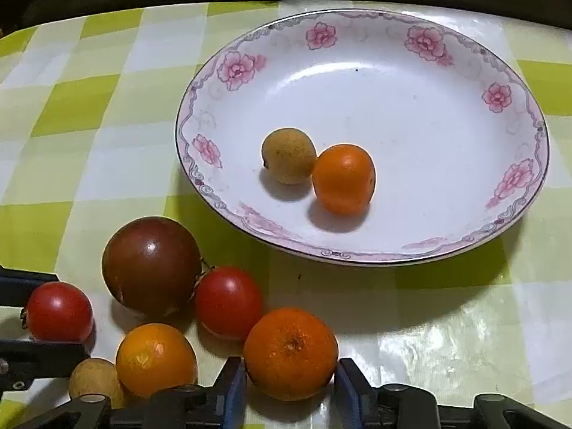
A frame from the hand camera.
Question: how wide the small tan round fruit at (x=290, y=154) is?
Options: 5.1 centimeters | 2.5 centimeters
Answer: 2.5 centimeters

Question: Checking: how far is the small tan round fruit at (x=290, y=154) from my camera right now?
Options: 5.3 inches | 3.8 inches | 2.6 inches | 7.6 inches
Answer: 7.6 inches

